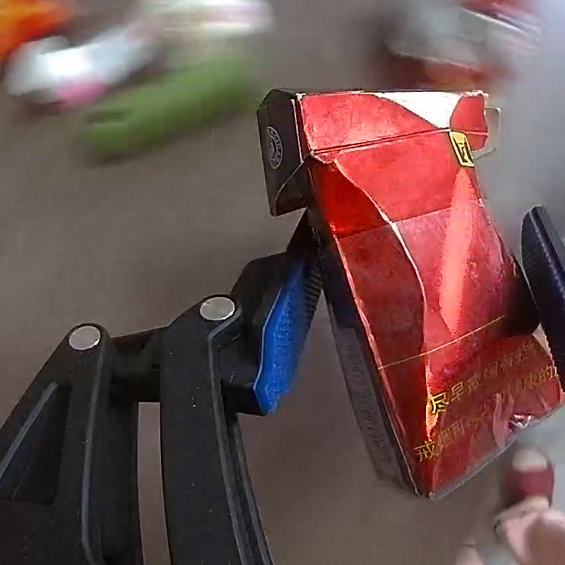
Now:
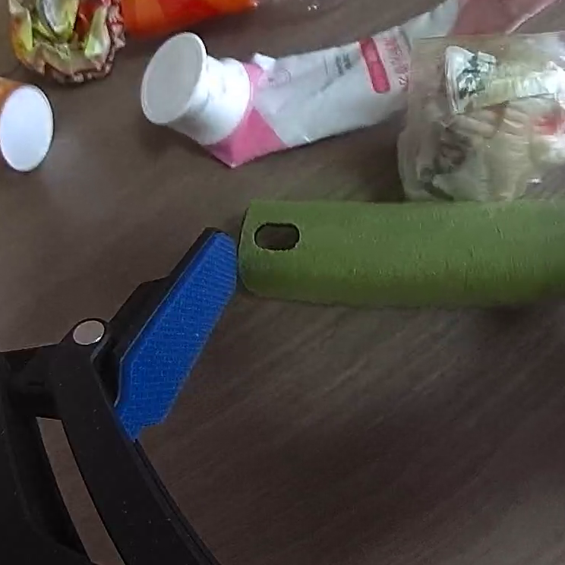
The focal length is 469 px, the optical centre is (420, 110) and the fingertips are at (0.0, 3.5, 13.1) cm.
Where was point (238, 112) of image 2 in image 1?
[79, 77]
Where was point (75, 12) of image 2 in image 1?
out of view
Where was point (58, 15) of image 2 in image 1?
out of view
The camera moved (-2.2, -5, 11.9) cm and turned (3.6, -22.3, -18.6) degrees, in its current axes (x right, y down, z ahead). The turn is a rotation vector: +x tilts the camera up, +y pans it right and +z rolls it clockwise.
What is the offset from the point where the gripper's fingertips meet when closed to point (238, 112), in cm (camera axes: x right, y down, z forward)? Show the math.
Same point in image 1: (79, 77)
Lens distortion: too large to triangulate
Estimated depth ≈ 14.4 cm
Right of the camera ≈ -5.9 cm
Down from the camera ≈ 0.1 cm
Offset = (right, down, depth) - fingertips = (-5.9, 0.1, 14.4) - (0.0, 3.5, 13.1) = (-5.9, -3.4, 1.3) cm
If I closed now, would that point be between the fingertips? no
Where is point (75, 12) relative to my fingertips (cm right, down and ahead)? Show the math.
Same point in image 1: out of view, so can't triangulate
Estimated depth ≈ 16.1 cm
Right of the camera ≈ -15.1 cm
Down from the camera ≈ -4.3 cm
Offset = (right, down, depth) - fingertips = (-15.1, -4.3, 16.1) - (0.0, 3.5, 13.1) = (-15.1, -7.8, 3.0) cm
If I closed now, would that point be between the fingertips? no
